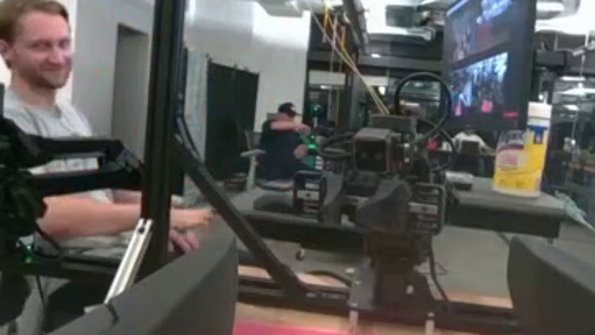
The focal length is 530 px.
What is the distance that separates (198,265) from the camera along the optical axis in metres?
0.089

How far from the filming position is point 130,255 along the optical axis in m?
0.771

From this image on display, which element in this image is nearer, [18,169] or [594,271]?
[594,271]

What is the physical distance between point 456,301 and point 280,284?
10.53 inches

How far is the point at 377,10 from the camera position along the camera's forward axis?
4.998m

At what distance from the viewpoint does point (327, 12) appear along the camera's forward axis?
16.991 feet

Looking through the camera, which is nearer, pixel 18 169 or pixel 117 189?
pixel 18 169

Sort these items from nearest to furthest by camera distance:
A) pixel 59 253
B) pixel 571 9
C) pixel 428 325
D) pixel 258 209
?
pixel 428 325
pixel 59 253
pixel 258 209
pixel 571 9

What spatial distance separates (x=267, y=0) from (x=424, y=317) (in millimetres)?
4856

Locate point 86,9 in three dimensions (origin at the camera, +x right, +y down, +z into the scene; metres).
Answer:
(-1.909, -1.443, 4.936)

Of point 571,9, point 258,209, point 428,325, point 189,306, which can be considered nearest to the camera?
point 189,306

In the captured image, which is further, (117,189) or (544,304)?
(117,189)

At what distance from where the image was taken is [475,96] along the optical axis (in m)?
1.218

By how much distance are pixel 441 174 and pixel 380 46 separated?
14.596ft

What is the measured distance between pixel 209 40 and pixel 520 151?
172.24 inches

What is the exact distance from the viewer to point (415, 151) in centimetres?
61.8

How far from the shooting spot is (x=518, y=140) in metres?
1.117

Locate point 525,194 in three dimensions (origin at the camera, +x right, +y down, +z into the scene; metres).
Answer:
(0.499, 0.059, 1.133)

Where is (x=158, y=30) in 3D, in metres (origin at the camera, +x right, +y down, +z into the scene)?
(-0.197, -0.196, 0.773)

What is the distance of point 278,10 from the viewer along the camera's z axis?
519.9 cm

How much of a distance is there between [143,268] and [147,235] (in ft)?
0.167

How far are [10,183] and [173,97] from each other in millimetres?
290

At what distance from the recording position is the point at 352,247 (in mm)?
1044
